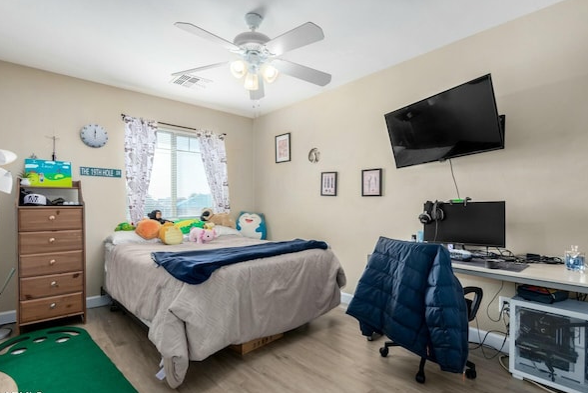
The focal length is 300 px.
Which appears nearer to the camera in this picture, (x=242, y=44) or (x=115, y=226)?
(x=242, y=44)

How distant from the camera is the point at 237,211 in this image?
4.77 meters

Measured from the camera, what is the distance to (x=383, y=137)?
3.26 m

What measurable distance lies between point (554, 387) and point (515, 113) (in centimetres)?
191

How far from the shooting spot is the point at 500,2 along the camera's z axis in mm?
2202

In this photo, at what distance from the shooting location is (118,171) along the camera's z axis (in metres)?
3.62

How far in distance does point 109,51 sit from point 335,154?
8.45ft

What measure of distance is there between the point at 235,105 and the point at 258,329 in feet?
10.7

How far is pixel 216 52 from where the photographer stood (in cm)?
289

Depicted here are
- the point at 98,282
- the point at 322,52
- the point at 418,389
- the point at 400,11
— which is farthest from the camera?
the point at 98,282

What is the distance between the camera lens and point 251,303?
7.34ft

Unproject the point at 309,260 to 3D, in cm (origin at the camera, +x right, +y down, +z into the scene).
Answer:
(14, 58, 274)

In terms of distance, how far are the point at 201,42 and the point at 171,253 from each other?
1.87 metres

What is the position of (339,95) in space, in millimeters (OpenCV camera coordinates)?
(559, -1231, 3718)

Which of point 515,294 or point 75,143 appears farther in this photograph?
point 75,143

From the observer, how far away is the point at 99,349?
7.79 feet

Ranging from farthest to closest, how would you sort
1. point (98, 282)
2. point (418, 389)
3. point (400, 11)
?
point (98, 282), point (400, 11), point (418, 389)

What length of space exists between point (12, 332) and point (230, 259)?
89.7 inches

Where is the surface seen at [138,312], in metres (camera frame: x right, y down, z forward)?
(-1.24, 0.92, 2.37)

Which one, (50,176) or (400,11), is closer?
(400,11)

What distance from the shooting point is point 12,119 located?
3.02m

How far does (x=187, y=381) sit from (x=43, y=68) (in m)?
3.42

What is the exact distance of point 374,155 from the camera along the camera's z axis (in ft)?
11.0
